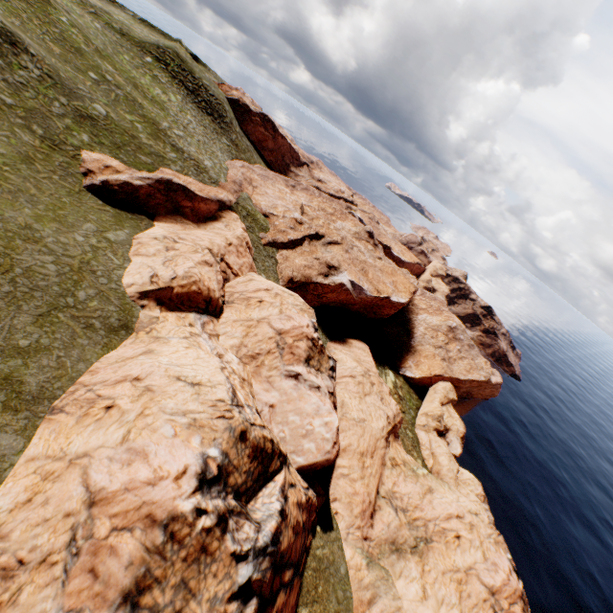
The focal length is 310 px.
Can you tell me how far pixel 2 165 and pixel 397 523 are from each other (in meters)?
38.0

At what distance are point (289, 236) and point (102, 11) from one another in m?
47.5

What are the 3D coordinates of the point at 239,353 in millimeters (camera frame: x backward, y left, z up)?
(-23219, 5043, -3592)

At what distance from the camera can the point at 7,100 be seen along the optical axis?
22.3m

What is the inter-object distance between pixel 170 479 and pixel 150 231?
71.2 ft

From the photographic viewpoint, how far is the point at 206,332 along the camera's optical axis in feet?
73.5

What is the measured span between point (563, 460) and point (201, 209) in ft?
282

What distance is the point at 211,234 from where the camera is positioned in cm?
3053

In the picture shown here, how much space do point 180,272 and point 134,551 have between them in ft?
55.6

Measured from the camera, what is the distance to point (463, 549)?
24797mm

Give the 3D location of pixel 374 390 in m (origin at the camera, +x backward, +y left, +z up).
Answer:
(-34.84, -7.79, -9.53)

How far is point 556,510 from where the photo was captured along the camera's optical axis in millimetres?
51188

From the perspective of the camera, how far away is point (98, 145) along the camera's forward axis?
90.3 ft

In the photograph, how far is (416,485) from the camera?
1132 inches

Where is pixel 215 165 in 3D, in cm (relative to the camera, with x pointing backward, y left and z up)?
(-4409, 1302, 2032)

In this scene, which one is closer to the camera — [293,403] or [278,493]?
[278,493]

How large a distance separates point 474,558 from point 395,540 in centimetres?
658

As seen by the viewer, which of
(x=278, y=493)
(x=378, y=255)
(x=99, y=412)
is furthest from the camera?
(x=378, y=255)

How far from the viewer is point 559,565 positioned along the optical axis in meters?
42.3

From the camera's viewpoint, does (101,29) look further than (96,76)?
Yes

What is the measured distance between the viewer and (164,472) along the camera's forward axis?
11133mm

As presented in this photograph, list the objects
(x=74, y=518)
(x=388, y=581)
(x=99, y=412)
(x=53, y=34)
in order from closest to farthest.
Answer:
(x=74, y=518)
(x=99, y=412)
(x=388, y=581)
(x=53, y=34)
